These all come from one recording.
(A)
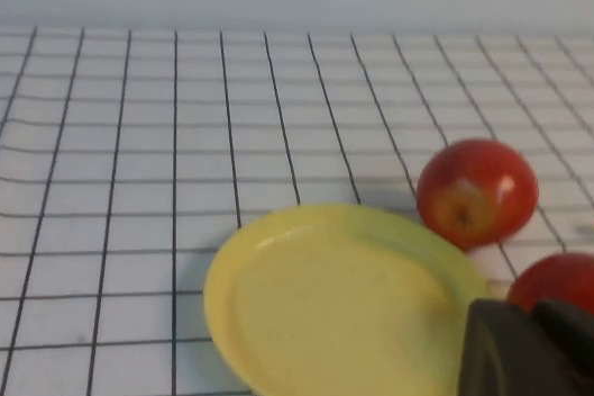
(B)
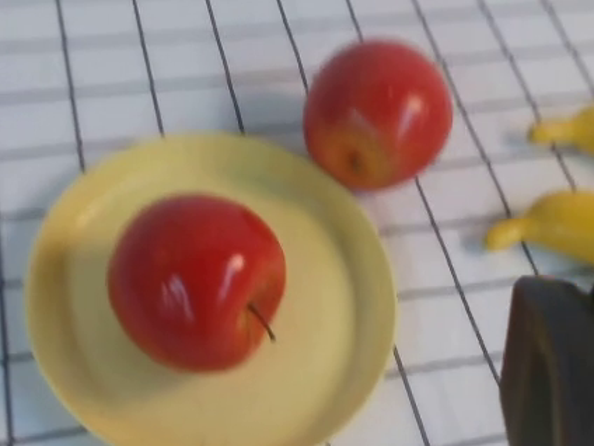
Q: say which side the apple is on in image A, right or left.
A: Right.
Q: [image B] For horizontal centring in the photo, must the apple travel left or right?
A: Right.
